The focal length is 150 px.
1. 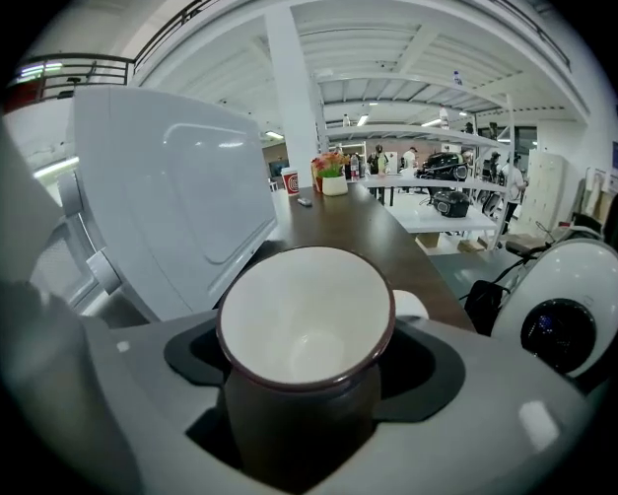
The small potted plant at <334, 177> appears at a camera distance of 0.577 m.
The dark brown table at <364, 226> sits 0.290 m from the camera.
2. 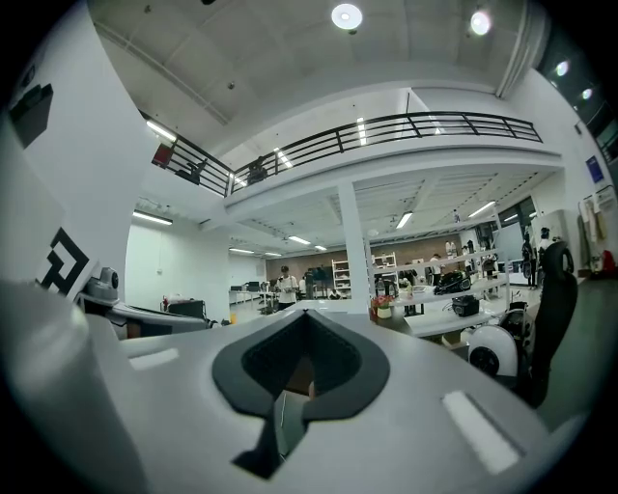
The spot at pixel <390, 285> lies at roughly 1.580 m from the camera.
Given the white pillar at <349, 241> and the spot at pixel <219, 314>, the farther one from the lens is the spot at pixel <219, 314>.
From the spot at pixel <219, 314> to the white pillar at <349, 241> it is 3.819 m.
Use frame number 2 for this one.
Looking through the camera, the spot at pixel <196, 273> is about 2.987 m away.
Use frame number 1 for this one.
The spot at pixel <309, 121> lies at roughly 0.795 m from the camera.
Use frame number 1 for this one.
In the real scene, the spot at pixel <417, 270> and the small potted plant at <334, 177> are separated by 0.526 m, point to point.
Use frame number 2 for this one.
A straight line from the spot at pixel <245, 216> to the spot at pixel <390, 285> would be 2.615 m long.
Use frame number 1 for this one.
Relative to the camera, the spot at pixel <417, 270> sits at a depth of 0.160 m.
